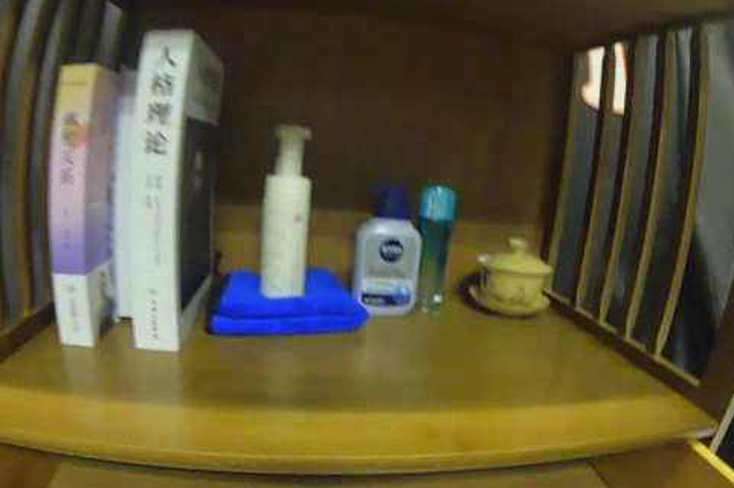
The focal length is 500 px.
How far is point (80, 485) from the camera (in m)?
0.30
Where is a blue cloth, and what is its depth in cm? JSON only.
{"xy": [319, 313], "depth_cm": 42.4}
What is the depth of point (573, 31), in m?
0.46
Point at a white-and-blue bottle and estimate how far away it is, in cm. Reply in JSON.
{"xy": [386, 237], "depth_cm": 45.6}
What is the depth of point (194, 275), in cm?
40.4
